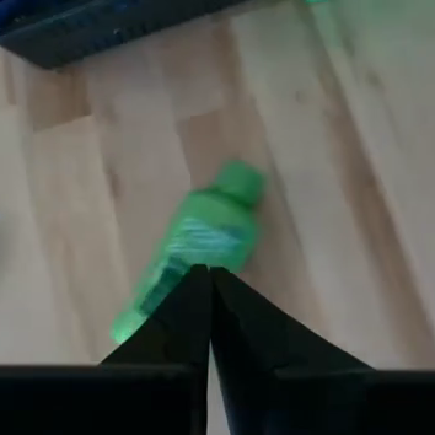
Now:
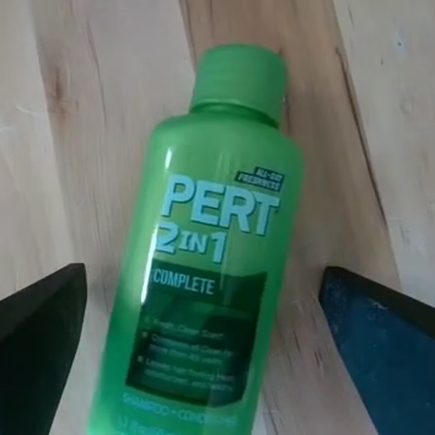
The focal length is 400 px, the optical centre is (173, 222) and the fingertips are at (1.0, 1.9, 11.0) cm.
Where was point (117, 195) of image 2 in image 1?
[150, 240]
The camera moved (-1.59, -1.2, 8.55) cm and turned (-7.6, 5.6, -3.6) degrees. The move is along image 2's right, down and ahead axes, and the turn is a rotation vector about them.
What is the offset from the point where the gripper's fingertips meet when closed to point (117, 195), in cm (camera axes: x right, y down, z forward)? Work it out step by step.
Match in image 1: (150, 240)
Lens distortion: small, but the point shifts too little to triangulate reliably
Estimated depth: about 10.8 cm
Right of the camera = (x - centre x) * depth / focal length = (117 - 173) * 10.8 / 400 = -1.5 cm
Down from the camera = (y - centre y) * depth / focal length = (195 - 222) * 10.8 / 400 = -0.7 cm
Offset = (right, down, depth) - fingertips = (-1.5, -0.7, 10.8) - (1.0, 1.9, 11.0) = (-2.5, -2.6, -0.2) cm
If I closed now, would that point be between the fingertips? no
